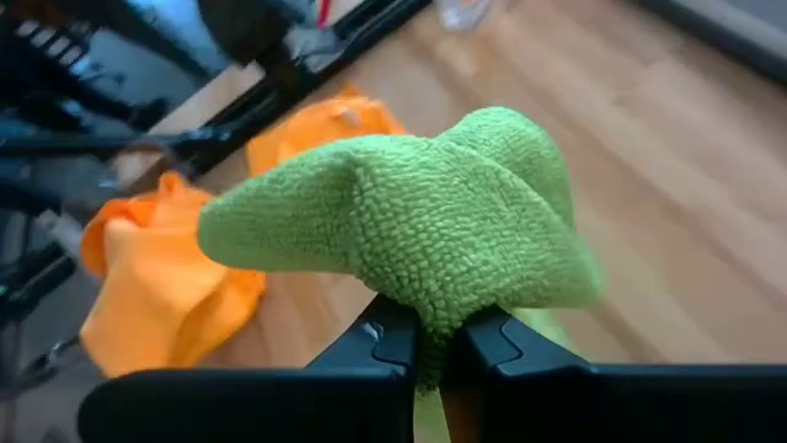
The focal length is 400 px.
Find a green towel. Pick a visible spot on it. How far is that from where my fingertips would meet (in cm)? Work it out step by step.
Where the fingertips would meet: pixel (429, 287), depth ≈ 10.9 cm
Green towel: pixel (424, 314), depth ≈ 8.1 cm
Forward = object depth - fingertip depth = 8.1 - 10.9 = -2.8 cm
Right of the fingertips ≈ -0.4 cm
Down from the fingertips ≈ 0.1 cm
Total distance = √(forward² + right² + down²) = √((-2.8)² + (-0.4)² + 0.1²) = 2.8 cm
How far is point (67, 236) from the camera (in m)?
0.53
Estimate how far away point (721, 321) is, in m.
0.30
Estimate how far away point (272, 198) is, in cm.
10.0
